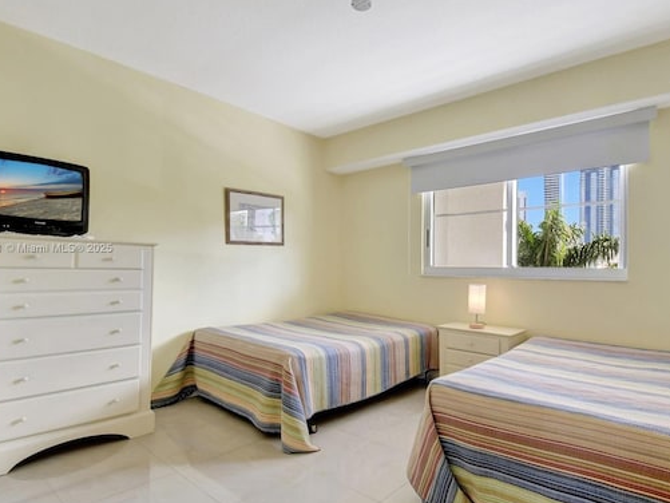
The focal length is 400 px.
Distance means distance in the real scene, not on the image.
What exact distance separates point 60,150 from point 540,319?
3696 millimetres

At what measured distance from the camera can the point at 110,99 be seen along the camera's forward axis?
10.0ft

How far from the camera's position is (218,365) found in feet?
10.2

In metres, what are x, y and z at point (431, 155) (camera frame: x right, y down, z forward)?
(0.92, -0.91, 3.70)

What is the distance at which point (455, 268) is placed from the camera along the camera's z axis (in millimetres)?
3672

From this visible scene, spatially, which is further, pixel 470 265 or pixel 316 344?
pixel 470 265

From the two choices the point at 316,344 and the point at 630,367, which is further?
the point at 316,344

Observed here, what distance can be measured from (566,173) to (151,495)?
3.38 metres

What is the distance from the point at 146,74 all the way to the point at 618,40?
3.35 m

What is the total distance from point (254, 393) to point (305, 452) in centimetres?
56

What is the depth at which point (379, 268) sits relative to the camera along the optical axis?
429cm

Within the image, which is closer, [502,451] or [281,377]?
[502,451]

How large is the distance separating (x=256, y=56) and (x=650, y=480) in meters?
3.11

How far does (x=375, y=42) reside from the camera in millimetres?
2540

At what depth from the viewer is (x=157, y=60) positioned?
2992 millimetres

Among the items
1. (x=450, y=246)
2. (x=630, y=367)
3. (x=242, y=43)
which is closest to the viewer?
(x=630, y=367)

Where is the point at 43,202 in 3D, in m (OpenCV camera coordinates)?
(-1.76, -0.30, 2.59)

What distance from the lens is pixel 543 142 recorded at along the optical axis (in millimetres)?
2983

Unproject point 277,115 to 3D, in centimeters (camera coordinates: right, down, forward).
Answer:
(-55, -133, 394)

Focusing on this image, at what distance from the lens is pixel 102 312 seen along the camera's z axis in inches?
101

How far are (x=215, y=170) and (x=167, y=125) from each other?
20.4 inches

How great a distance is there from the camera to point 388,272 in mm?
4193

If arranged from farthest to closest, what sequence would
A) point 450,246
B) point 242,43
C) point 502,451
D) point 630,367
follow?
point 450,246
point 242,43
point 630,367
point 502,451
